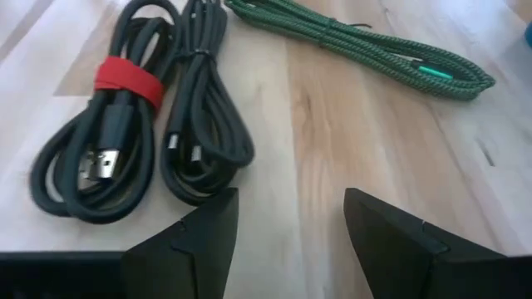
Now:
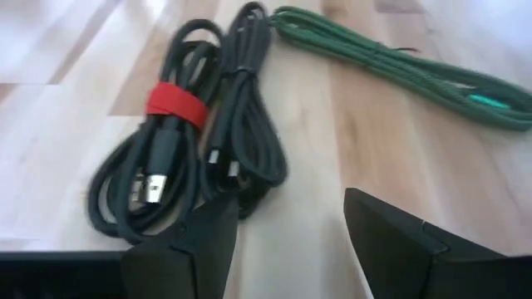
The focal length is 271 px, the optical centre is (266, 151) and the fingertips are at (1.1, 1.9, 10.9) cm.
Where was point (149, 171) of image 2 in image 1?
[100, 146]
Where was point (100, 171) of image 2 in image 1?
[44, 151]
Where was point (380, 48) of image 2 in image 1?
[333, 24]
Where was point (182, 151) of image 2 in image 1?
[136, 125]
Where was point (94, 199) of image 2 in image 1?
[38, 180]
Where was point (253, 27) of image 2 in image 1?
[207, 12]
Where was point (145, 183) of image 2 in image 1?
[95, 160]
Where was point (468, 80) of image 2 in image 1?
[416, 52]
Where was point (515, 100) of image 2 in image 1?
[459, 69]
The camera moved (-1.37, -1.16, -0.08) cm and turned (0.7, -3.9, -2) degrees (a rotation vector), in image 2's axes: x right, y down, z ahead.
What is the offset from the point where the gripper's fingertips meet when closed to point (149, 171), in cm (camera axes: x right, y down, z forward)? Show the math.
In image 1: (100, 146)
Lens distortion: small
Corrected for the turn = (100, 146) rotated by (-0.7, 3.9, 2) degrees = (125, 144)
Parallax in y = 144 - 171 = -27 px
Pixels from centre = 144 - 151 = -7 px
Depth = (focal length * move down - pixels from centre * move ahead) / parallax = (271 * (-1.16) - (-7) * (-0.08)) / (-27) = (-314.36 - 0.56) / (-27) = -314.92 / (-27) = 11.7 cm
Right of the camera = (x - centre x) * depth / focal length = (149 - 266) * 11.7 / 271 = -5.1 cm
Down from the camera = (y - centre y) * depth / focal length = (171 - 151) * 11.7 / 271 = 0.9 cm
From the fingertips = (right, down, depth) - fingertips = (-5.1, 0.9, 11.7) - (1.1, 1.9, 10.9) = (-6.2, -1.0, 0.8) cm
Would the fingertips close on that exact spot? no
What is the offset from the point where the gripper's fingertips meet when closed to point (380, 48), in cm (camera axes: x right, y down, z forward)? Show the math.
In image 1: (333, 24)
Lens distortion: small
Corrected for the turn = (333, 24) rotated by (-0.7, 3.9, 2) degrees = (357, 28)
Parallax in x = 357 - 380 = -23 px
Pixels from centre = 357 - 266 = 91 px
Depth = (focal length * move right - pixels from centre * move ahead) / parallax = (271 * (-1.37) - 91 * (-0.08)) / (-23) = (-371.27 - (-7.28)) / (-23) = -363.99 / (-23) = 15.8 cm
Right of the camera = (x - centre x) * depth / focal length = (380 - 266) * 15.8 / 271 = 6.6 cm
Down from the camera = (y - centre y) * depth / focal length = (48 - 151) * 15.8 / 271 = -6.0 cm
From the fingertips = (right, down, depth) - fingertips = (6.6, -6.0, 15.8) - (1.1, 1.9, 10.9) = (5.5, -7.9, 4.9) cm
Would the fingertips close on that exact spot? no
